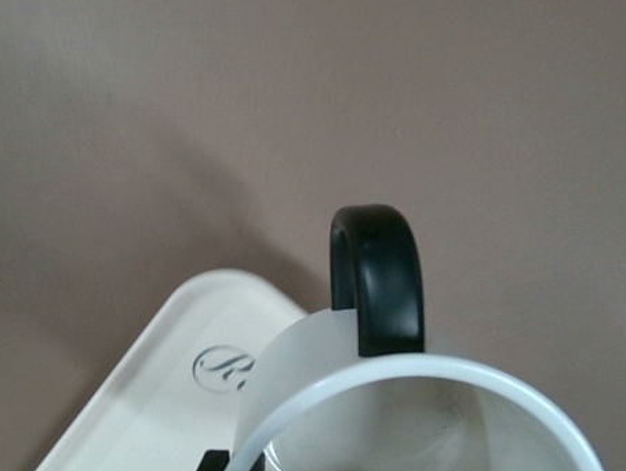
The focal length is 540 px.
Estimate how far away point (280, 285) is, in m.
0.26
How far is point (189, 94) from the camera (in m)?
0.24
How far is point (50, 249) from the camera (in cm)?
25.2
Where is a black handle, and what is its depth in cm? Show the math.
Pixel: (377, 276)
Opposite edges: (372, 204), (381, 355)
Size in pixels = √((381 − 372)² + (355 − 204)²) = 151 px
Actual size ≈ 3.9 cm
Distance from the camera = focal length × actual size ÷ size in pixels = 540 × 3.9 ÷ 151 = 13.9 cm
